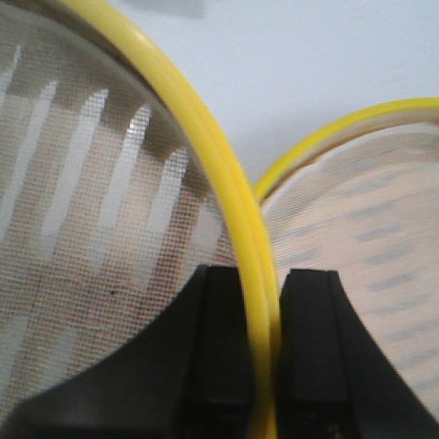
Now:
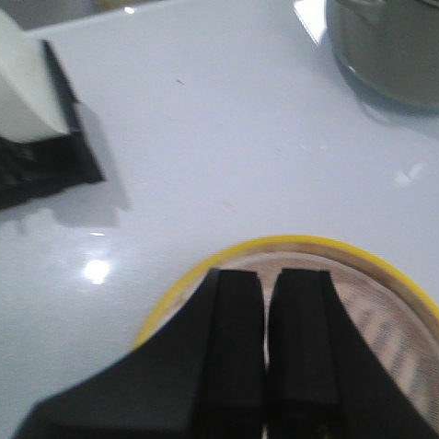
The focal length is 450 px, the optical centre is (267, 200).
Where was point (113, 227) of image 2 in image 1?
[192, 15]
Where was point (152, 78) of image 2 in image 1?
out of view
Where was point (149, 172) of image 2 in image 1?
out of view
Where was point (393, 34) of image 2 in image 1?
out of view
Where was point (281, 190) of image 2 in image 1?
[432, 0]
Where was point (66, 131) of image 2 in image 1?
out of view
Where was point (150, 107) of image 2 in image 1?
out of view
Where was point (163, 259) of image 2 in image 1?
[258, 71]
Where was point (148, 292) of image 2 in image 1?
[236, 112]
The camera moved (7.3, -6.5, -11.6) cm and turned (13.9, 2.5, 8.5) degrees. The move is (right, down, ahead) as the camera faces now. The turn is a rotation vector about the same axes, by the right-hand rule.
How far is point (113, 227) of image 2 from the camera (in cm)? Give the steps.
Same point in image 1: (192, 15)
Lens distortion: small
With the camera's turn undone = (192, 15) rotated by (-13.9, -2.5, -8.5) degrees = (160, 145)
Disparity in y = 145 - 227 = -82 px
Pixels from centre = 145 - 200 = -55 px
Depth = (focal length * move down - pixels from centre * move ahead) / disparity = (450 * (-6.5) - (-55) * (-11.6)) / (-82) = (-2925 - 638) / (-82) = -3563 / (-82) = 43.5 cm
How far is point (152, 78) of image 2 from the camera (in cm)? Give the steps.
Same point in image 1: out of view, so can't triangulate
Estimated depth: about 53.5 cm
